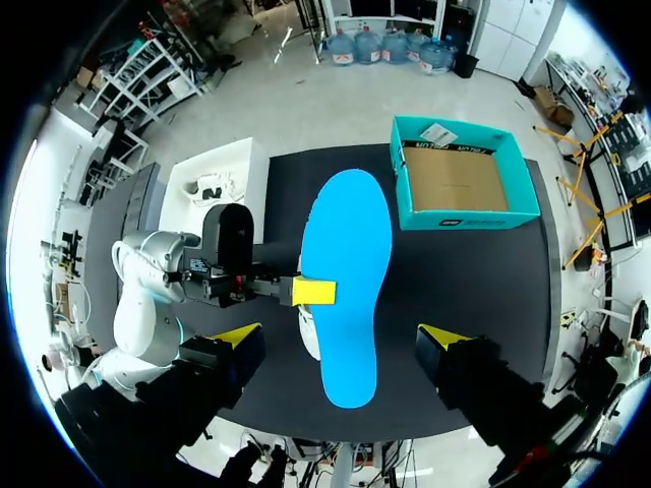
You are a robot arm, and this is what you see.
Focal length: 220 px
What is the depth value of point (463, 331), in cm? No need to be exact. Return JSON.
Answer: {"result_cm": 51}
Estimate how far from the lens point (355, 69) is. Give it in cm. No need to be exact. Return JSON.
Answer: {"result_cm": 168}
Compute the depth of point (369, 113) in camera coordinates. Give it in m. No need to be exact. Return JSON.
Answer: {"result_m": 1.55}
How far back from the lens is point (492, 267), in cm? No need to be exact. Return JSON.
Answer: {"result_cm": 53}
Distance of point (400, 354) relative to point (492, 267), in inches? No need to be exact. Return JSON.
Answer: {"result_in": 15}
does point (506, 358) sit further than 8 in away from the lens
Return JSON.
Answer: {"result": true}
